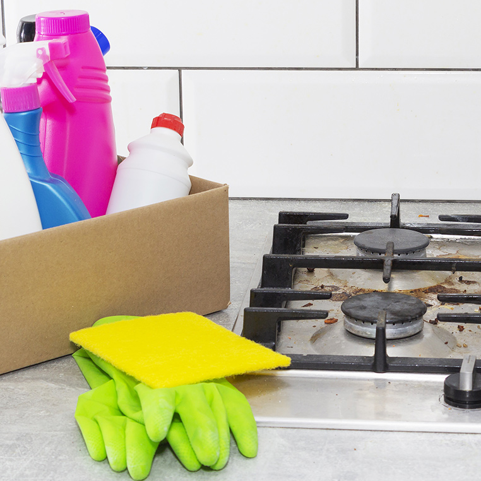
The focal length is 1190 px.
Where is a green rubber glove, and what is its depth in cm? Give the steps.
Location: (183, 413)
Endpoints: (73, 355), (257, 447)
Apparent span = √((257 - 73)² + (447 - 355)²) = 206 px
Actual span ≈ 17.2 cm
Distance from the camera = focal length · actual span / apparent span = 1190 · 17.2 / 206 = 99.4 cm
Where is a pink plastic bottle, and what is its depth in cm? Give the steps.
Location: (80, 118)
Endpoints: (65, 10), (91, 214)
Apparent span = √((91 - 65)² + (214 - 10)²) = 206 px
Actual span ≈ 22.0 cm
Distance from the camera = focal length · actual span / apparent span = 1190 · 22.0 / 206 = 127.1 cm
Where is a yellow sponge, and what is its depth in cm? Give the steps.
Location: (176, 348)
Endpoints: (70, 339), (290, 360)
Apparent span = √((290 - 70)² + (360 - 339)²) = 221 px
Actual span ≈ 20.0 cm
Distance from the camera = focal length · actual span / apparent span = 1190 · 20.0 / 221 = 107.7 cm
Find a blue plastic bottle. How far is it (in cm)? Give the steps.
Location: (39, 175)
Endpoints: (2, 103), (65, 223)
Apparent span = √((65 - 2)² + (223 - 103)²) = 136 px
Actual span ≈ 13.7 cm
Distance from the camera = focal length · actual span / apparent span = 1190 · 13.7 / 136 = 119.9 cm
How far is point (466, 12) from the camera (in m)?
1.624
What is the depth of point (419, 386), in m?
1.075
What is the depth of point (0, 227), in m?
1.145
